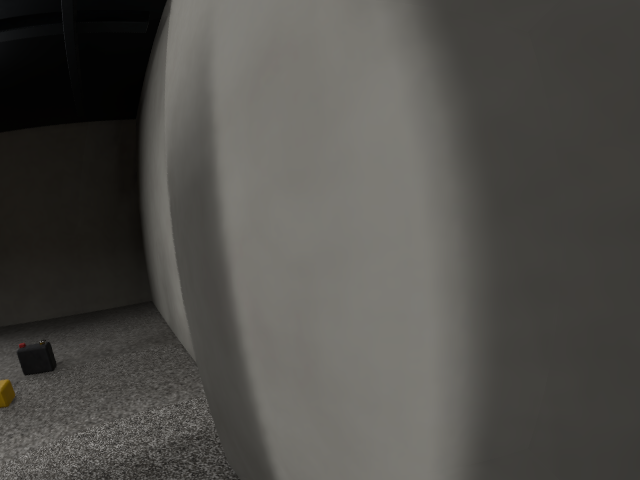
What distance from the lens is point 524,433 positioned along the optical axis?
0.578 ft

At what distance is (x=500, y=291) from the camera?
0.20 m

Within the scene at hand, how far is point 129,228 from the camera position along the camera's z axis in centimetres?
598.4

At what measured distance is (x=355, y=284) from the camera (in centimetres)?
32.5

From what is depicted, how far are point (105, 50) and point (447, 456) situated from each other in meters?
5.55

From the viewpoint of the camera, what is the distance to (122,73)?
4073 mm

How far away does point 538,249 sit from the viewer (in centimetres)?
17.0

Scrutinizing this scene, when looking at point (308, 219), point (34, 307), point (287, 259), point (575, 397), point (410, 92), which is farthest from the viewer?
point (34, 307)

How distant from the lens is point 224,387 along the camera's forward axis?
0.88m

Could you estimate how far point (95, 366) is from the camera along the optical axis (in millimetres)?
2461

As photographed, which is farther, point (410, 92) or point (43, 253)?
point (43, 253)

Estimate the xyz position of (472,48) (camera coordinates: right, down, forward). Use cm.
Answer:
(11.5, -14.4, 18.1)

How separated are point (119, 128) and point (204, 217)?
716.4cm

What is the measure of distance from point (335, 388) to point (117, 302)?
709.0 cm

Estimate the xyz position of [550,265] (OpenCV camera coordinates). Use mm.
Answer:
(153, 17, 164)

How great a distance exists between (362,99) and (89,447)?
220.6 centimetres

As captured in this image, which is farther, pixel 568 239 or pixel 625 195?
pixel 568 239

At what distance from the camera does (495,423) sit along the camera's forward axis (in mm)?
199

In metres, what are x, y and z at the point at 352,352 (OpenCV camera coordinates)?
(0.038, 0.131, 0.342)

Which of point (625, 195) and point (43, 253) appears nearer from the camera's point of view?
point (625, 195)

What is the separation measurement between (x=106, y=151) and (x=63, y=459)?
21.671 feet

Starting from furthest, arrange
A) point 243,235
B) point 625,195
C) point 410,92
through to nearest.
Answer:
point 243,235
point 410,92
point 625,195

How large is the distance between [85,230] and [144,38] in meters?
4.24
